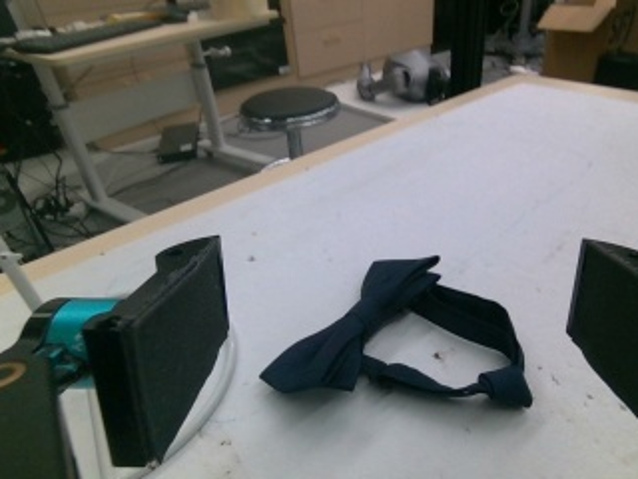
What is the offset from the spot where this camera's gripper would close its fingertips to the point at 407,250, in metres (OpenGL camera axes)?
(0.046, -0.001, -0.200)

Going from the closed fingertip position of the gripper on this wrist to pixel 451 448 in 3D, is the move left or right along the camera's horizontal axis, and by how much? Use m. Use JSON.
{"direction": "right", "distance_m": 0.040}

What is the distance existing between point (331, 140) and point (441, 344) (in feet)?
6.57

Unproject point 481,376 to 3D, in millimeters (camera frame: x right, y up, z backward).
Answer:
(77, -64, -198)

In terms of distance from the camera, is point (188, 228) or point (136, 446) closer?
point (136, 446)

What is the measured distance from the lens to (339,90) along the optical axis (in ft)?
9.13

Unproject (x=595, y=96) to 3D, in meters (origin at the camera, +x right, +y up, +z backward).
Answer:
(0.362, 0.187, -0.536)

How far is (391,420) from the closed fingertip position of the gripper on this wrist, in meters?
0.12

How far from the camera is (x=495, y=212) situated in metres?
0.34

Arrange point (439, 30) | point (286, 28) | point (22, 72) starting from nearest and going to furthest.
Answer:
point (22, 72) → point (286, 28) → point (439, 30)

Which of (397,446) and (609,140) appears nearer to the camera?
(397,446)

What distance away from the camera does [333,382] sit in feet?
0.67

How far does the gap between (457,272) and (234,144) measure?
6.891ft

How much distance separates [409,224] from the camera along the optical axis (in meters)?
0.34

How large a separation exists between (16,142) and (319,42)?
1.82 m

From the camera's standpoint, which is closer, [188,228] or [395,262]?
[395,262]

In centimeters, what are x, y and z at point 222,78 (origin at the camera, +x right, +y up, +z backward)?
(-57.6, 96.6, -265.2)

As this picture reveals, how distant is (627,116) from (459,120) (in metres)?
0.19

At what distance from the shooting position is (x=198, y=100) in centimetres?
192.6

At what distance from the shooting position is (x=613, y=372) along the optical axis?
0.08m

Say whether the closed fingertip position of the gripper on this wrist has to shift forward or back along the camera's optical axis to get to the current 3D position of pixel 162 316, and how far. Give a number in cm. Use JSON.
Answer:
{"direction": "back", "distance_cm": 3.9}

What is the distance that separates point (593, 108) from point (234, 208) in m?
0.45

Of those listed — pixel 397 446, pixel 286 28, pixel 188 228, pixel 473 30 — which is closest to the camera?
pixel 397 446

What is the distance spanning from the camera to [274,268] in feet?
1.03

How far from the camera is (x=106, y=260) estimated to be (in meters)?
0.34

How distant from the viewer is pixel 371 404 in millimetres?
213

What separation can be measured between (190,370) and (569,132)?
1.632 feet
